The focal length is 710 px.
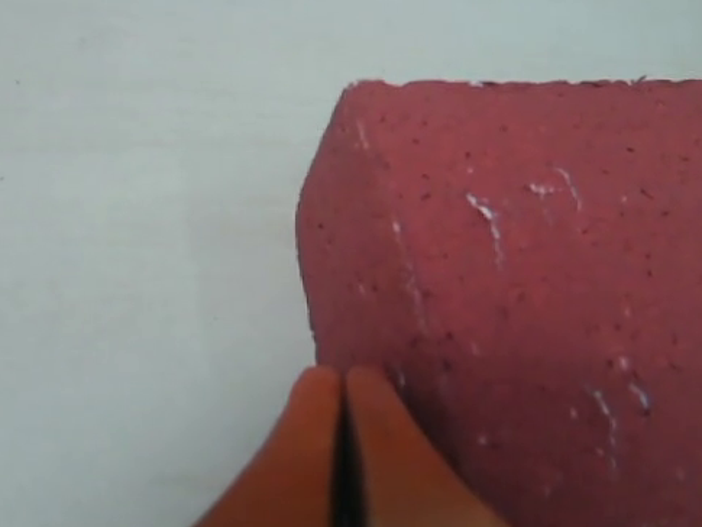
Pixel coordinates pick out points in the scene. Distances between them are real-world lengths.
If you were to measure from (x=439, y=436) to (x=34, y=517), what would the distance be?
0.068 metres

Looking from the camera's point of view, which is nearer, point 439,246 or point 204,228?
point 439,246

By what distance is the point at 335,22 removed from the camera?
19.6 centimetres

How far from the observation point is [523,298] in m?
0.116

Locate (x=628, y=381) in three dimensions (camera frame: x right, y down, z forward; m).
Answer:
(0.043, 0.018, 0.113)

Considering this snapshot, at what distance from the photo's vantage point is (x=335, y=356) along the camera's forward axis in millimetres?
141

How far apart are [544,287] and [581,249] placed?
11 mm

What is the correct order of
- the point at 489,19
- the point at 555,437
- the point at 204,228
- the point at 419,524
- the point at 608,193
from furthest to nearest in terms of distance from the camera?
the point at 489,19 > the point at 204,228 > the point at 608,193 > the point at 555,437 > the point at 419,524

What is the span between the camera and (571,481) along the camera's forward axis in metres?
0.105

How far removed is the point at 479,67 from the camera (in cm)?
20.9

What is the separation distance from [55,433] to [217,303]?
3.9cm

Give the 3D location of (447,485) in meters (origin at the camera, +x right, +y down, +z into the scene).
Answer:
(0.011, 0.025, 0.082)

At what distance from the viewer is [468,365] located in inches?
4.28

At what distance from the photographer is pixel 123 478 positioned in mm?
126

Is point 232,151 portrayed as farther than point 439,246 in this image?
Yes

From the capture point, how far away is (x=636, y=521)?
0.105 meters

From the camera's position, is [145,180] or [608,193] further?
[145,180]

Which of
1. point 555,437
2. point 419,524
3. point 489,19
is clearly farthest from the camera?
point 489,19

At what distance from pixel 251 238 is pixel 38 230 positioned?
0.141 ft

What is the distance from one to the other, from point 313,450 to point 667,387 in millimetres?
60

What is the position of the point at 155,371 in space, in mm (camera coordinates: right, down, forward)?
(-37, 21, 136)

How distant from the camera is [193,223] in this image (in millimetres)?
153

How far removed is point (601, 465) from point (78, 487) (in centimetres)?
8.5
